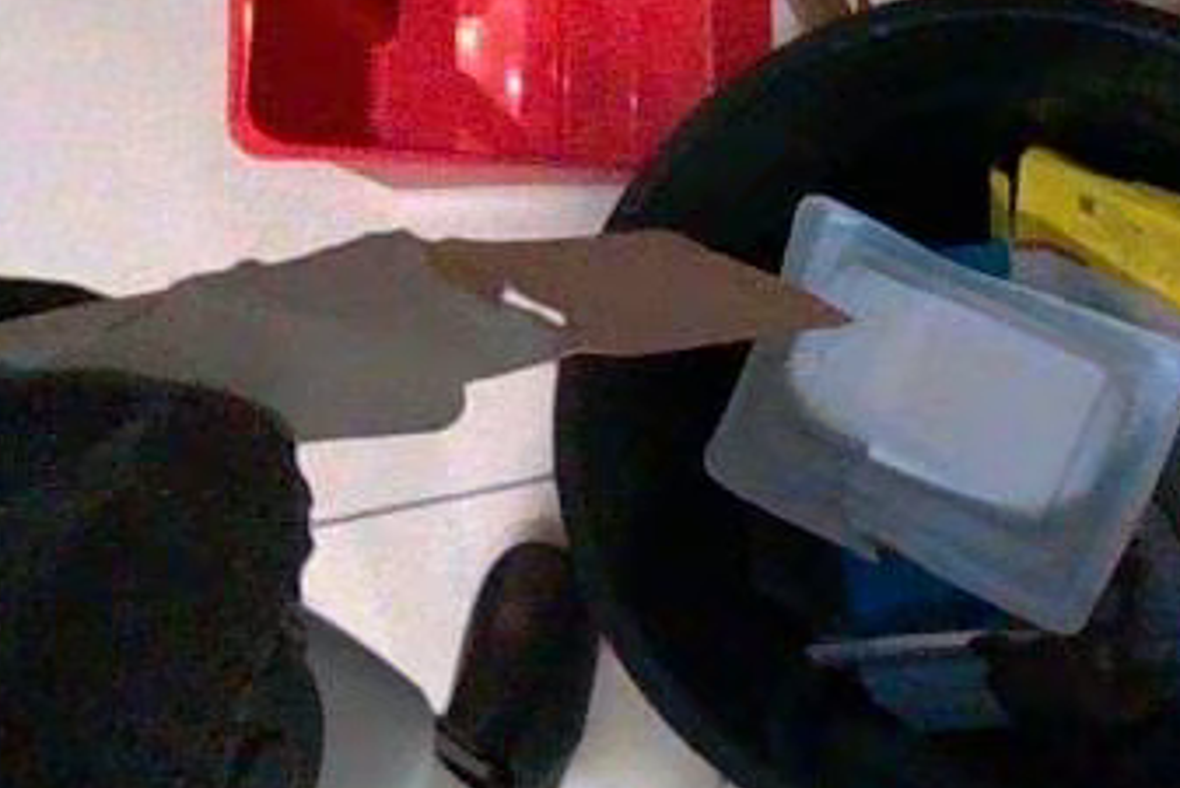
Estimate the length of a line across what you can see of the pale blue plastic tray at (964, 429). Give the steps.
Real size ≈ 12.5 cm
Endpoints: (912, 561), (1035, 256)
Apparent size = √((1035 − 912)² + (561 − 256)²) = 329 px
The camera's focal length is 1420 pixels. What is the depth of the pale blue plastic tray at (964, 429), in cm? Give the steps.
Distance from the camera = focal length × real size ÷ apparent size = 1420 × 12.5 ÷ 329 = 54.0 cm
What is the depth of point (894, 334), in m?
0.52
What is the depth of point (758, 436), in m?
0.53
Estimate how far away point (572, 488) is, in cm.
46.1
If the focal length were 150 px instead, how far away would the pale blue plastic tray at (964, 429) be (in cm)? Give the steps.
Distance from the camera = focal length × real size ÷ apparent size = 150 × 12.5 ÷ 329 = 5.7 cm
